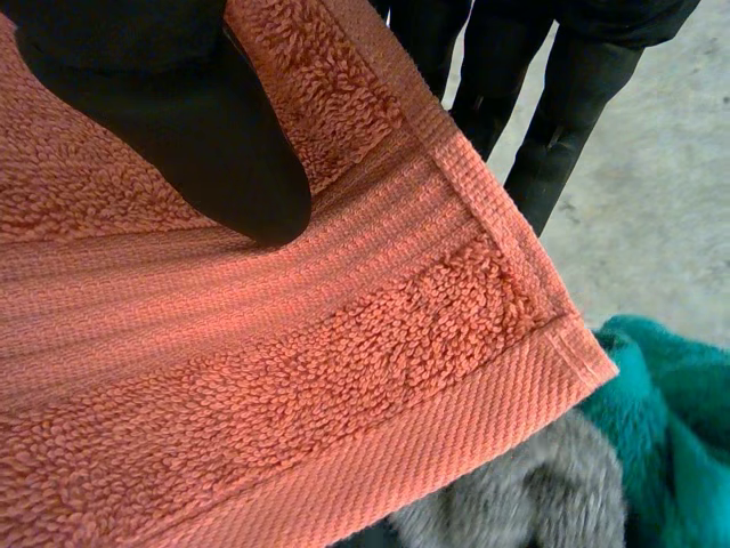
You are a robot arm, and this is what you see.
Compute the depth of the spot at column 497, row 156 in camera coordinates. Tell me briefly.
I'd say 51.5 centimetres.
Distance of the spot at column 640, row 309 relative to the spot at column 605, row 187? Tell me briefly.
Best guess: 14.0 centimetres.
Looking at this photo, is the spot at column 507, row 497 or the spot at column 605, row 187 farther from where the picture was taken? Tell me briefly.
Probably the spot at column 605, row 187.
What distance separates the spot at column 640, row 309 from the camera? Tell me briefly.
Its depth is about 49.0 centimetres.
